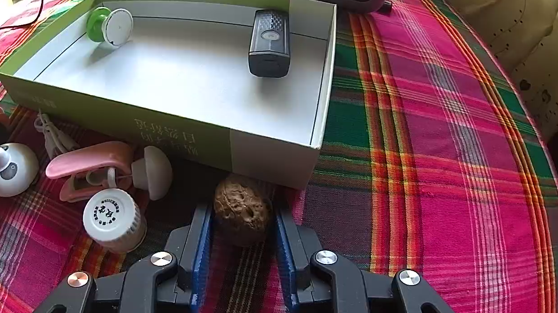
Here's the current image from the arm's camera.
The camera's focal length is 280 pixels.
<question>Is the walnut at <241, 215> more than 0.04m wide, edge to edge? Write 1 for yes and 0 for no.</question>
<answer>0</answer>
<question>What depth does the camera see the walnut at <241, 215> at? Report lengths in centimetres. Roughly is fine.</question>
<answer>~10cm</answer>
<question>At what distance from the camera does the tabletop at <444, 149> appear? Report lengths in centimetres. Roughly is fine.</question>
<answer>~15cm</answer>
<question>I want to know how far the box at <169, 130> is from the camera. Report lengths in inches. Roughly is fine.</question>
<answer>~5in</answer>
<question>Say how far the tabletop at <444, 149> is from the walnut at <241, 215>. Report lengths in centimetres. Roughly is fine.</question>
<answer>~14cm</answer>
